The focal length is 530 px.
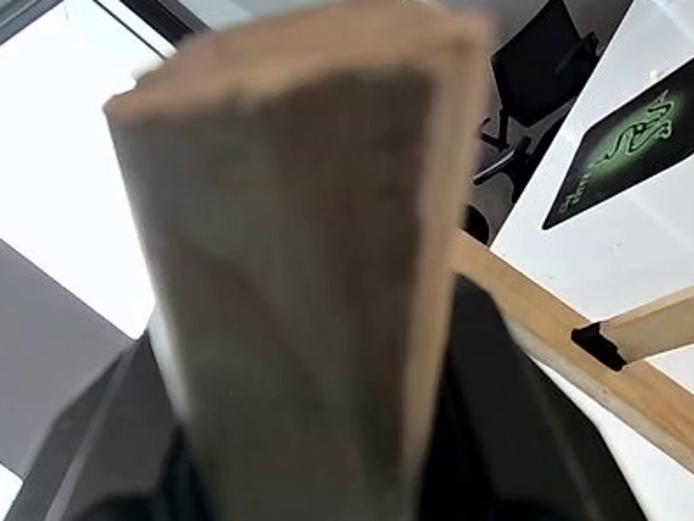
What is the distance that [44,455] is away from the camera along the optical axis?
60 mm

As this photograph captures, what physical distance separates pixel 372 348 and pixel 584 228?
743 millimetres

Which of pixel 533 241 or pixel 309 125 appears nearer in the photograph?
pixel 309 125

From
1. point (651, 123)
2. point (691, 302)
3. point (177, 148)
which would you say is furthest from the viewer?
point (651, 123)

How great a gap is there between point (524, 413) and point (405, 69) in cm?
4.1

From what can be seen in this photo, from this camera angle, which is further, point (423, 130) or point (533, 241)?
point (533, 241)

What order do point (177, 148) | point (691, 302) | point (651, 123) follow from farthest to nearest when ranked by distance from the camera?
point (651, 123) → point (691, 302) → point (177, 148)

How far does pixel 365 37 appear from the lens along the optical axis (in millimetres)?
52

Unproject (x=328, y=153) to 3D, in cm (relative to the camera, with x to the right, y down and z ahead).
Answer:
(-0.2, -1.0, 5.0)

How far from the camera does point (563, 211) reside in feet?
2.71

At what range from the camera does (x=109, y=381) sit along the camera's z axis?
66 millimetres

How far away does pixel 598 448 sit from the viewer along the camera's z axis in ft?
0.20

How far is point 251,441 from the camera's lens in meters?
0.06

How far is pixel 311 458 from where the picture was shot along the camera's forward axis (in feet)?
0.21

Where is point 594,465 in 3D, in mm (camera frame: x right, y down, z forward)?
(27, 22, 60)

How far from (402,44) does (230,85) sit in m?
0.02

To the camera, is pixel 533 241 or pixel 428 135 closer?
pixel 428 135

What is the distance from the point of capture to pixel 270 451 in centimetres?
6.3

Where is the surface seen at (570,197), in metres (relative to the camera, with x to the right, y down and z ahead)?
(0.340, -0.097, 0.843)

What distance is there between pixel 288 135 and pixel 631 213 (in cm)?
70.7

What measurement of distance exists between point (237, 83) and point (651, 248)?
630 millimetres

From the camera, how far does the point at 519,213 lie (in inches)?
37.98
